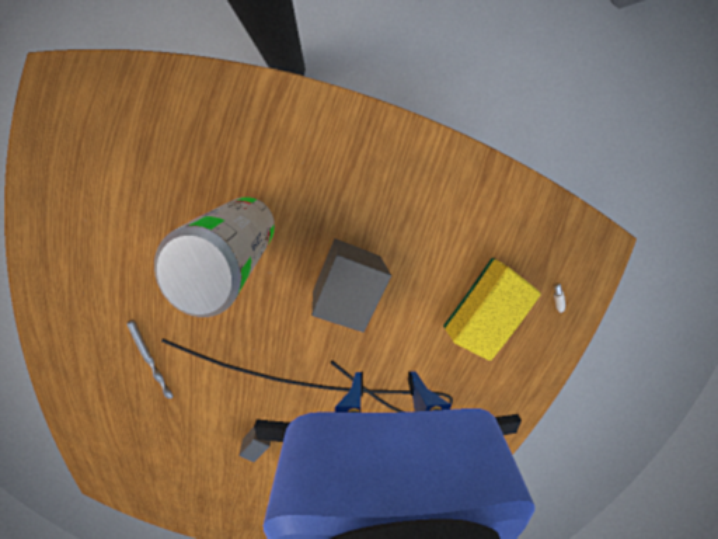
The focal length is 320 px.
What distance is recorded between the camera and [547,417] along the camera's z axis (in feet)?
4.41

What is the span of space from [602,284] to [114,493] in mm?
989

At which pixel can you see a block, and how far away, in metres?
(349,285), 0.251 metres

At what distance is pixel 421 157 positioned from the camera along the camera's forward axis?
275 mm

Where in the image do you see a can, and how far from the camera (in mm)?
(213, 256), 151 mm

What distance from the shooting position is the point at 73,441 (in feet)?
1.18

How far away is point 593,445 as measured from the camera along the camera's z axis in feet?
5.25

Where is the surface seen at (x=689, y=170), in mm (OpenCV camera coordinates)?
(1756, -526, 963)

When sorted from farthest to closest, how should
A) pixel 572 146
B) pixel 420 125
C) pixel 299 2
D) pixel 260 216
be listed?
pixel 572 146 > pixel 299 2 > pixel 420 125 > pixel 260 216

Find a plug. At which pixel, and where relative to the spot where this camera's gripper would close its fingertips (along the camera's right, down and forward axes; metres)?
(558,298), offset (0.229, -0.025, 0.161)

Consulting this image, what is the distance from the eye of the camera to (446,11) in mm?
704

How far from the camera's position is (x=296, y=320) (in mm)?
316

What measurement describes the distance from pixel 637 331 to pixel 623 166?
3.112 ft

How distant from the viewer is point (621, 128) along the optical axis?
34.20 inches

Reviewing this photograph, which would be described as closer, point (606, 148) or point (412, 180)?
point (412, 180)

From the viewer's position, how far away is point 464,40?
74.0 cm

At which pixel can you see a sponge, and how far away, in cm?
[491,310], 29.6 cm

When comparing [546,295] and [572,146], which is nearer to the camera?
[546,295]

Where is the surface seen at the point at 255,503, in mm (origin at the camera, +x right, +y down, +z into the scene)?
(-181, 409, 431)

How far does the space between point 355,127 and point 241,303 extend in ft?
0.66

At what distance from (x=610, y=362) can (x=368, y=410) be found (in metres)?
1.67
